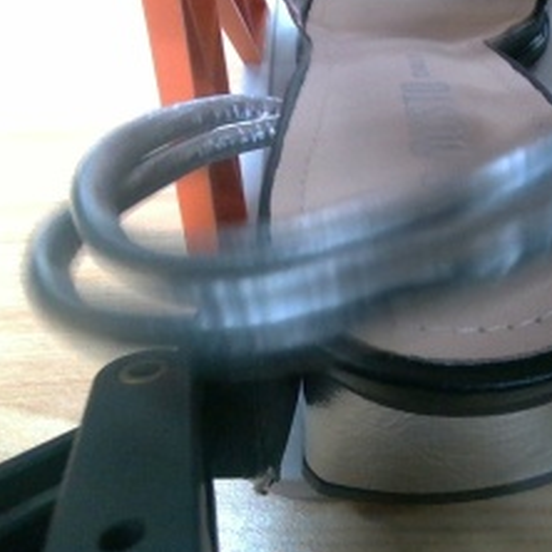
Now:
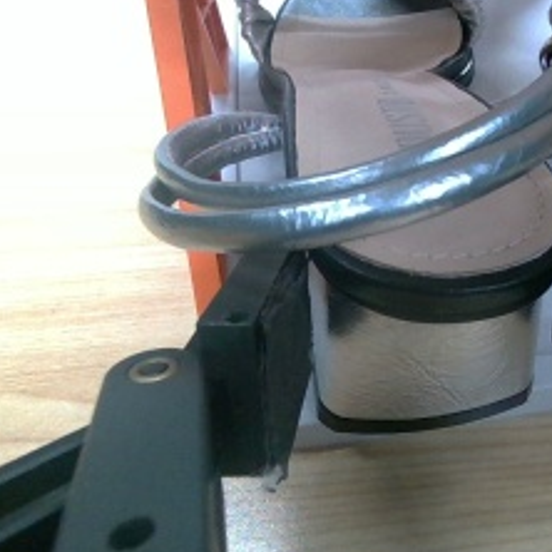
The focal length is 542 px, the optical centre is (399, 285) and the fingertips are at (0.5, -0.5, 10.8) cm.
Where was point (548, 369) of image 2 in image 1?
out of view
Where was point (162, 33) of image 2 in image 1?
[156, 7]
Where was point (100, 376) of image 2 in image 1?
[92, 381]
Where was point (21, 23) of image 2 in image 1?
out of view
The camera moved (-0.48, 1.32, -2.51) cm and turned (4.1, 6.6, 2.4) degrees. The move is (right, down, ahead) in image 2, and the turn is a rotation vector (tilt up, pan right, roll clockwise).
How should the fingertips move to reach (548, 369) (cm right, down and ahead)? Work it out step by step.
Same point in image 1: out of view, so can't triangulate
Estimated depth ≈ 13.5 cm
Right of the camera = (x − centre x) × depth ÷ focal length = (548 − 399) × 13.5 ÷ 542 = 3.7 cm
Down from the camera = (y − centre y) × depth ÷ focal length = (369 − 285) × 13.5 ÷ 542 = 2.1 cm
Offset = (right, down, depth) − fingertips = (3.7, 2.1, 13.5) − (0.5, -0.5, 10.8) = (3.2, 2.6, 2.7) cm
Would closing now pinch that exact spot? no
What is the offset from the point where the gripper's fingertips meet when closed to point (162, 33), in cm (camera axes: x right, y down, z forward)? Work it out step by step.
Same point in image 1: (156, 7)
Lens distortion: small
With the camera's turn undone = (156, 7) rotated by (-4.1, -6.6, -2.4) degrees = (75, 51)
Shift in x = 75 − 162 = -87 px
Pixels from centre = 75 − 399 = -324 px
Depth = (focal length × move right − pixels from centre × move ahead) ÷ shift = (542 × (-0.48) − (-324) × (-2.51)) ÷ (-87) = (-260.16 − 813.24) ÷ (-87) = -1073.4 ÷ (-87) = 12.3 cm
Right of the camera = (x − centre x) × depth ÷ focal length = (162 − 399) × 12.3 ÷ 542 = -5.4 cm
Down from the camera = (y − centre y) × depth ÷ focal length = (33 − 285) × 12.3 ÷ 542 = -5.7 cm
Offset = (right, down, depth) − fingertips = (-5.4, -5.7, 12.3) − (0.5, -0.5, 10.8) = (-5.9, -5.2, 1.5) cm
Would closing now pinch that exact spot? no
